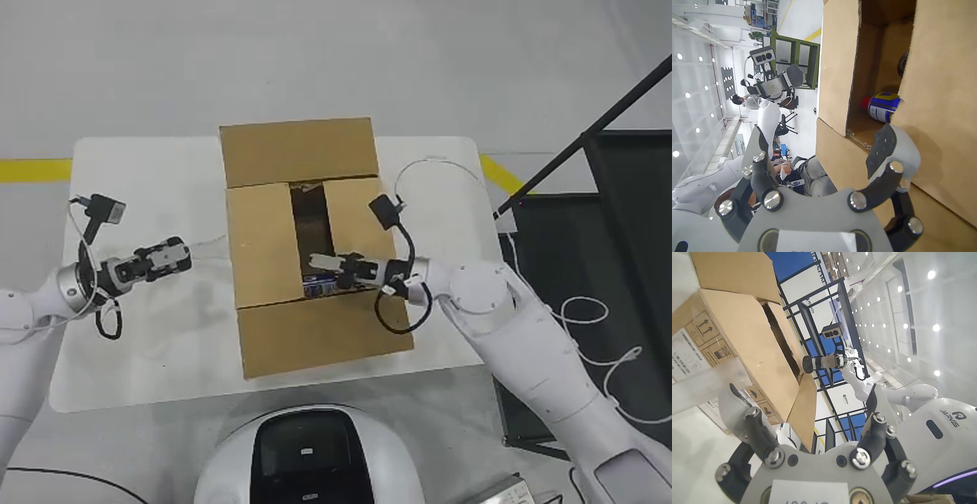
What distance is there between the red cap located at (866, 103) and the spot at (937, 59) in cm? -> 20.4 centimeters.
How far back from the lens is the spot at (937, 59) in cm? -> 7.5 centimeters.
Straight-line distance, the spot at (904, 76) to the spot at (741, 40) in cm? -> 696.2 centimeters.
